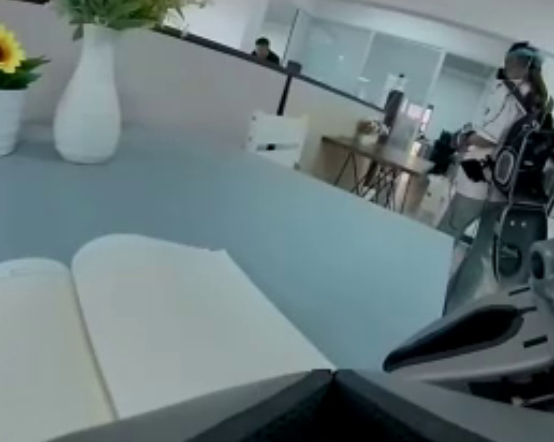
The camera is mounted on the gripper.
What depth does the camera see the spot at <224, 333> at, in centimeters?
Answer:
approx. 23.4 centimeters
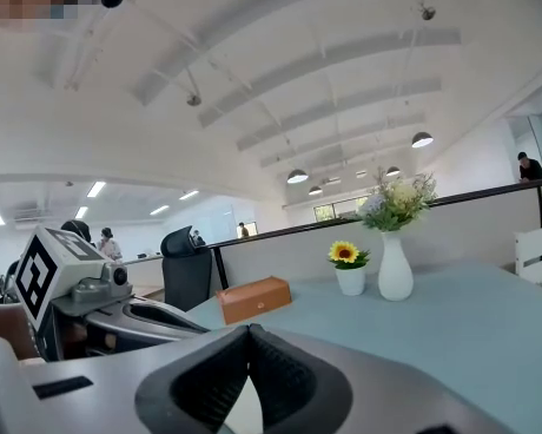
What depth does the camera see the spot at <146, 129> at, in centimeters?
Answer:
approx. 245.3 centimeters
